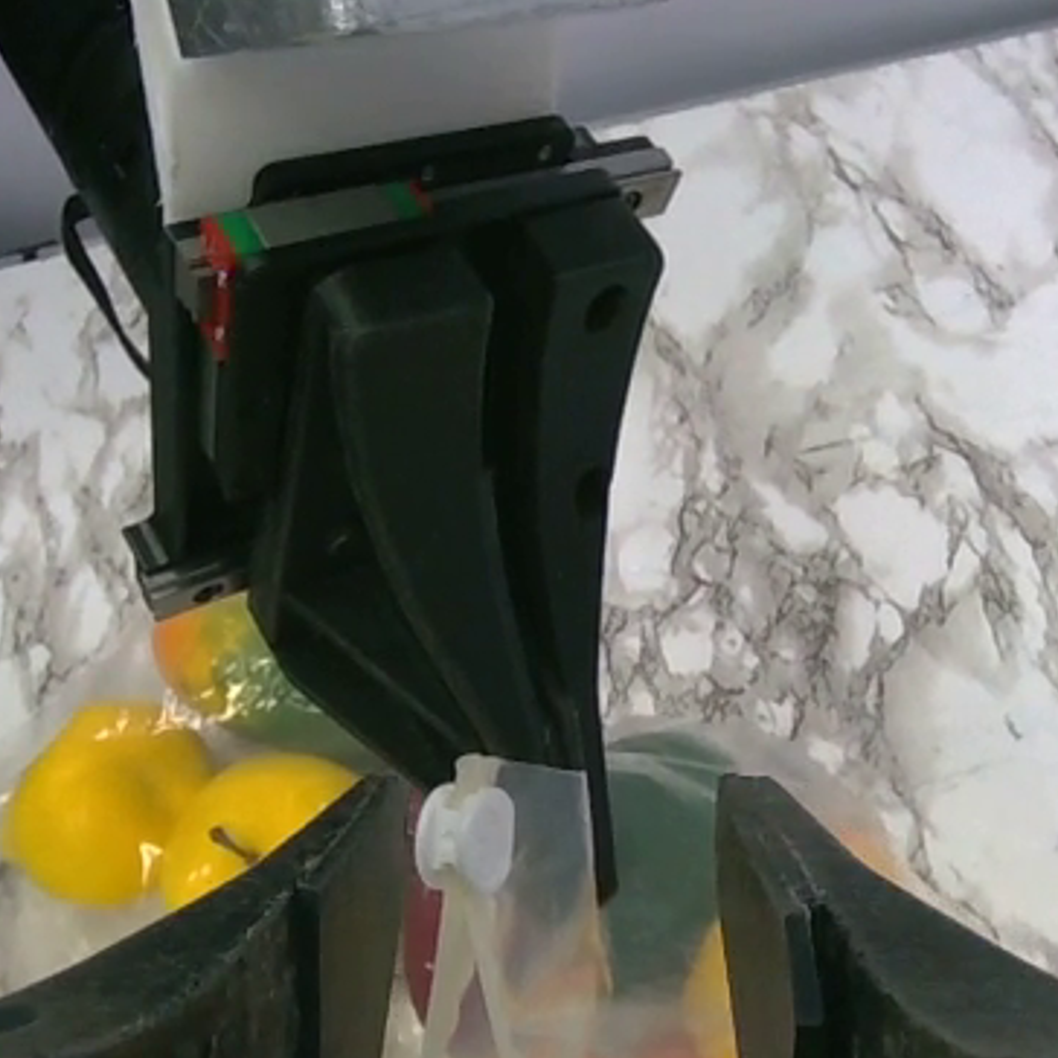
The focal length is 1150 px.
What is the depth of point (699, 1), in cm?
56.5
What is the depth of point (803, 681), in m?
0.45
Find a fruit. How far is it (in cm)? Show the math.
Pixel: (94, 806)
Edge pixels: (52, 893), (154, 704)
Apparent size = √((154 − 52)² + (893 − 704)²) = 215 px
Real size ≈ 7.3 cm
Depth = focal length × real size / apparent size = 1150 × 7.3 / 215 = 39.0 cm
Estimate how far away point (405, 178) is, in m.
0.15
